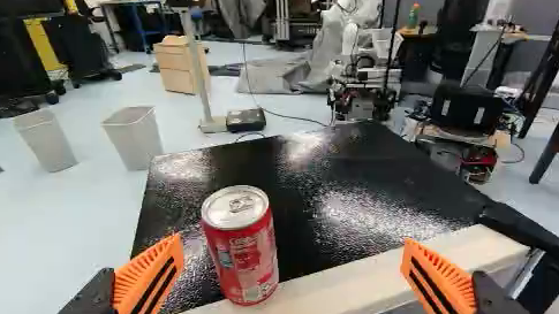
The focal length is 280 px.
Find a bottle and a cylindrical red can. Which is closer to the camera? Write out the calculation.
Bottle: pixel (416, 7), depth ≈ 270.7 cm
Cylindrical red can: pixel (236, 214), depth ≈ 22.1 cm
Comparison: 22.1 < 270.7
Answer: cylindrical red can
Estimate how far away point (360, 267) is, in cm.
29.4
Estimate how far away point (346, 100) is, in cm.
233.0
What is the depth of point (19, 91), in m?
3.110
